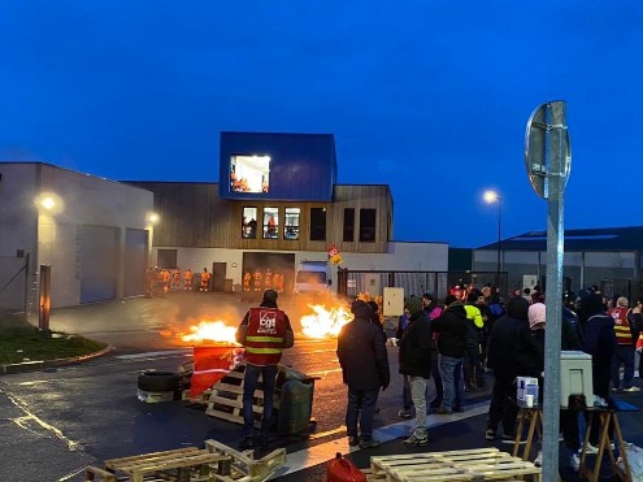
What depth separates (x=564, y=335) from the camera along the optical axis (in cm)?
828

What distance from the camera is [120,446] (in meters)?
8.06

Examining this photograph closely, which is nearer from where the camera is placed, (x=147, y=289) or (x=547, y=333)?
(x=547, y=333)

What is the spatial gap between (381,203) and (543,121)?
39.1 metres

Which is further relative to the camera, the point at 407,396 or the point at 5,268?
the point at 5,268

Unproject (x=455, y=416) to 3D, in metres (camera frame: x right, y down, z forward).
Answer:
(2.08, 2.74, 10.12)

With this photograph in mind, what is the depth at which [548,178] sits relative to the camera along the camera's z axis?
472 cm

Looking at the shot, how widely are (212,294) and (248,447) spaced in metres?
31.2

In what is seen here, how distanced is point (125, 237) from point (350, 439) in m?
25.5

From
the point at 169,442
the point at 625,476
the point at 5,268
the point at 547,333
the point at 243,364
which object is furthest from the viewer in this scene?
the point at 5,268

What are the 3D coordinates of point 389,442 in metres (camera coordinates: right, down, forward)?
(0.89, 2.66, 8.53)

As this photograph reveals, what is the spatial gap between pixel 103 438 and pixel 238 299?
2677 cm

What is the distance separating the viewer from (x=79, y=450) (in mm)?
7836

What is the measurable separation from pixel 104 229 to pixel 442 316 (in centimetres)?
2291

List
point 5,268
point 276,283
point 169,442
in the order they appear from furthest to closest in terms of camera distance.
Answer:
point 276,283 → point 5,268 → point 169,442

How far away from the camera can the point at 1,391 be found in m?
11.2

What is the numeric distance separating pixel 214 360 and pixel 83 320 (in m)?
14.6

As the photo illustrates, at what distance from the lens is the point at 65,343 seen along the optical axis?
16.4 meters

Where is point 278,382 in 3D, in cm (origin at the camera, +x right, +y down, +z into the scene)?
(-63, 208, 942)

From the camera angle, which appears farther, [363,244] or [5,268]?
[363,244]

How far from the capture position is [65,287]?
86.1 feet

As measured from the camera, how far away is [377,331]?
838cm

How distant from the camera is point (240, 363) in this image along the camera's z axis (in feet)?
32.5
